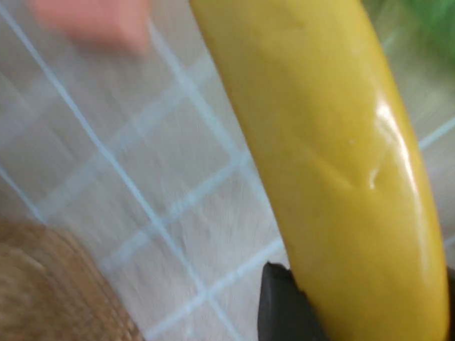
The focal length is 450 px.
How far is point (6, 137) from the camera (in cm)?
22.7
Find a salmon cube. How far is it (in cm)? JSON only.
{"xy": [92, 20], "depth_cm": 17.4}
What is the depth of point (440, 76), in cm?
18.6
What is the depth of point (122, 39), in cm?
19.0
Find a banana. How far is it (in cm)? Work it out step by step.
Location: (336, 149)
Edges: (269, 198), (417, 141)
Size in the image = √((417 - 269)² + (198 - 141)²) = 159 px
Real size ≈ 3.2 cm
Depth = focal length × real size / size in the image = 450 × 3.2 / 159 = 9.1 cm
